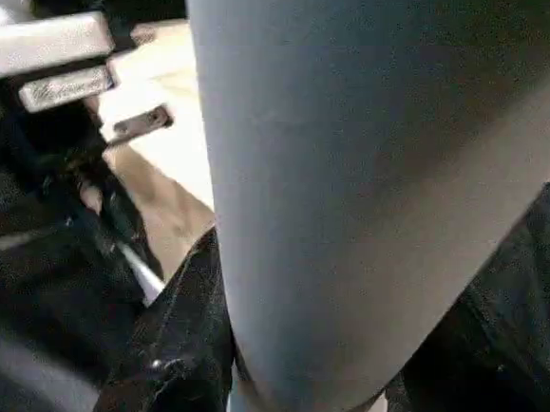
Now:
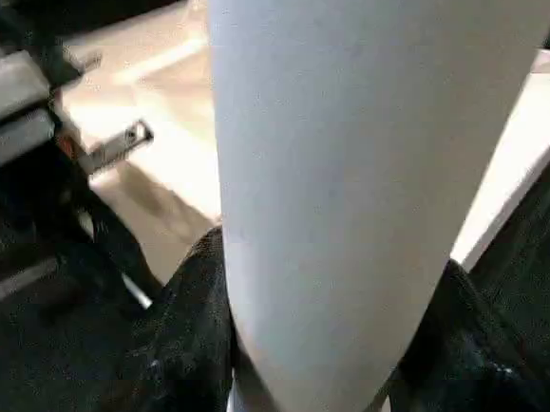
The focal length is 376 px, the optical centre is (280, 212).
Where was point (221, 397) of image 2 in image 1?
on the gripper
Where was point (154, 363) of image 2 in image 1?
on the gripper
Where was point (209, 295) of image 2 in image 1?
on the gripper
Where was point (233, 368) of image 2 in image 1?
on the gripper
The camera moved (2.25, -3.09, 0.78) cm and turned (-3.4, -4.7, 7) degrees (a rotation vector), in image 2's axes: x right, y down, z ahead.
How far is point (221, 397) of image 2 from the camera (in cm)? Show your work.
Match in image 1: it moves with the camera, so can't triangulate
Depth: about 7.2 cm
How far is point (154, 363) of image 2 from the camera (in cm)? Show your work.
Match in image 1: it moves with the camera, so can't triangulate
Depth: about 5.6 cm
